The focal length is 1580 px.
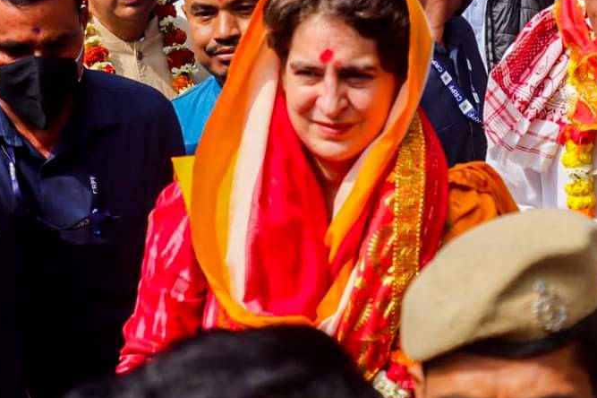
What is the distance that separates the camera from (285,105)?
382cm

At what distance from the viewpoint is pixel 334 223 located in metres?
3.71

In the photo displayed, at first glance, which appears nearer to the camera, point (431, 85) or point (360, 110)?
point (360, 110)

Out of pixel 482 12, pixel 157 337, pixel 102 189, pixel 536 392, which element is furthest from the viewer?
pixel 482 12

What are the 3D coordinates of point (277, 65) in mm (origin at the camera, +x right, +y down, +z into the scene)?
(-50, -325, 3851)

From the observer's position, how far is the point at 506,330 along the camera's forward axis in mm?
2848

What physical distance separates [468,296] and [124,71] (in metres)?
2.87

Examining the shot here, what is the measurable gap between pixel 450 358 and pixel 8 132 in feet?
6.48

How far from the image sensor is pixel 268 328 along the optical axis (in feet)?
7.04

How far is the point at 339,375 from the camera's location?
201 centimetres

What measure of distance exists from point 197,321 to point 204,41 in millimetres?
1514

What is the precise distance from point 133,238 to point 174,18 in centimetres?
139

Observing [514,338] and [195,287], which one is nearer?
[514,338]

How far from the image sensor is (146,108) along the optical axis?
15.1ft

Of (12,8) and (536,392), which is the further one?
(12,8)

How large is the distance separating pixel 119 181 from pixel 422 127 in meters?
1.09

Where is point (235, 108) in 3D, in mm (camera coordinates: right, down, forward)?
(-151, -217, 3800)

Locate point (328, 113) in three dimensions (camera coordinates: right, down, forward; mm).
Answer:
(69, -199, 3669)

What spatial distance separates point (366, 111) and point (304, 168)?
21 cm

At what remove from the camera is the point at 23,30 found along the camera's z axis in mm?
4526

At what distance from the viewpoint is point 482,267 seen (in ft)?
9.47

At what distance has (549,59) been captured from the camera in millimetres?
4747

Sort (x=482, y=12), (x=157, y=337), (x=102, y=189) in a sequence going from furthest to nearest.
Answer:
(x=482, y=12) > (x=102, y=189) > (x=157, y=337)
